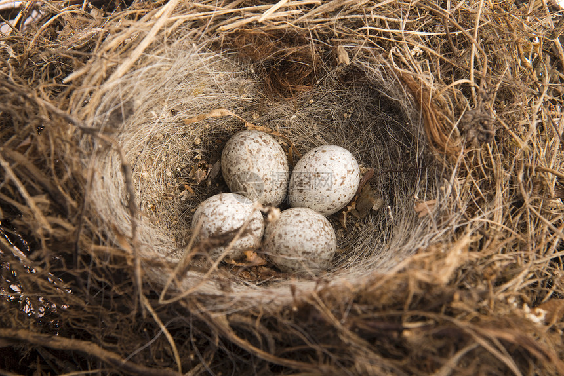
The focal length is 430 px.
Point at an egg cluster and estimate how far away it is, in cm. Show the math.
Location: (275, 188)
Endpoints: (192, 221), (357, 185)
Span in pixels = √((357 − 192)² + (221 − 185)²) = 169 px
True span ≈ 3.7 cm
Depth = focal length × true span ÷ span in pixels = 430 × 3.7 ÷ 169 = 9.4 cm
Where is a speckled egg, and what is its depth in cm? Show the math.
Location: (256, 167)
Endpoints: (233, 135), (280, 202)
Span in pixels = √((280 − 233)² + (202 − 135)²) = 82 px
True span ≈ 1.8 cm
Depth = focal length × true span ÷ span in pixels = 430 × 1.8 ÷ 82 = 9.4 cm
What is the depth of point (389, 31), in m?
0.09
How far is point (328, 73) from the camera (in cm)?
9.9
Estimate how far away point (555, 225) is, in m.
0.08
